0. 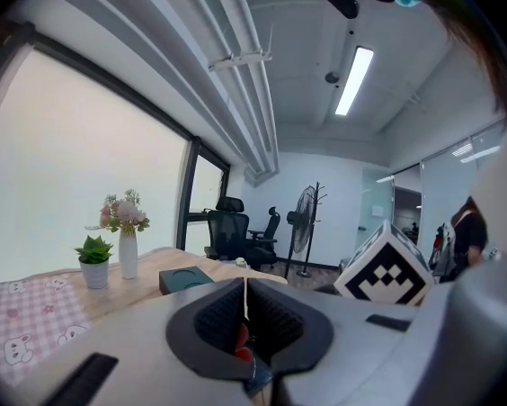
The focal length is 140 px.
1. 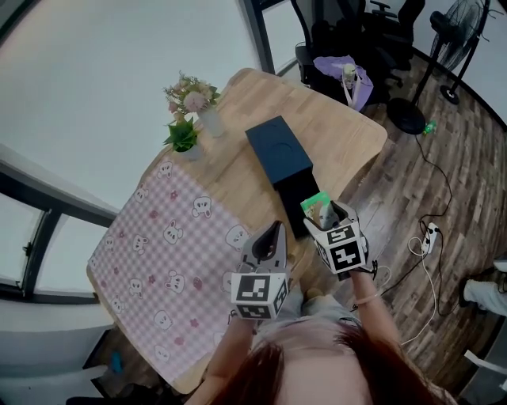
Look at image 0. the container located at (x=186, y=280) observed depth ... 37 cm
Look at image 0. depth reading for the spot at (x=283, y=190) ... 305 cm
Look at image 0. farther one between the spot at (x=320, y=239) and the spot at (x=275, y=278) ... the spot at (x=320, y=239)
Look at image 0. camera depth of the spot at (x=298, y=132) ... 313 cm
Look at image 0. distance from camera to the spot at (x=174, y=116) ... 100 cm
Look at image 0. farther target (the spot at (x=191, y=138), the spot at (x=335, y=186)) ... the spot at (x=335, y=186)
